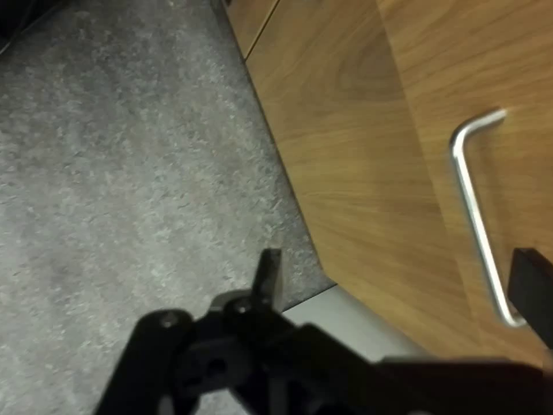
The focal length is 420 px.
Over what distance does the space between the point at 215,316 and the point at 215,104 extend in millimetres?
814

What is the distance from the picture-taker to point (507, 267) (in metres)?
0.235

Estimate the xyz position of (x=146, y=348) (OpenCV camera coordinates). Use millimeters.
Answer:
(-30, 33, 100)

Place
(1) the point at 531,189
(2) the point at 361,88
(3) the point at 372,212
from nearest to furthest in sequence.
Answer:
(1) the point at 531,189, (2) the point at 361,88, (3) the point at 372,212

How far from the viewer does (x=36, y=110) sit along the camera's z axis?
0.834m

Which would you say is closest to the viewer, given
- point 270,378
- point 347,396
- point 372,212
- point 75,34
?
point 347,396

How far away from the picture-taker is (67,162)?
0.851 meters

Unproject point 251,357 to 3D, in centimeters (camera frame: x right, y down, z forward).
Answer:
(-0.6, 3.8, 10.7)

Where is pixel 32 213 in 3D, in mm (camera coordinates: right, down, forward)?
(-462, 12, 849)

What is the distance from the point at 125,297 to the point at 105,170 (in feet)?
0.856

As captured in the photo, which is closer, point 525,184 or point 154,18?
point 525,184

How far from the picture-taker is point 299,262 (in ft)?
3.131

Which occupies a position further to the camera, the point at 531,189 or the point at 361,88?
the point at 361,88

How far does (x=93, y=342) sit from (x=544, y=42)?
936mm

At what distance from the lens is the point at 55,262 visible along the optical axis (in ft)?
2.833

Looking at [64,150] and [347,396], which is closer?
[347,396]

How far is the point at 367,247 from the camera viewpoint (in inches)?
21.57

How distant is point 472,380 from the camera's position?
8.6 cm

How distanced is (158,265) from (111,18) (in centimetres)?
49.1

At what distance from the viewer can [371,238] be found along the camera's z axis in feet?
1.709

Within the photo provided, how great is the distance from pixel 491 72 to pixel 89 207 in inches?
32.39

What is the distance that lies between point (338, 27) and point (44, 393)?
0.895 m

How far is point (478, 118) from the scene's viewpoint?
19.5 cm
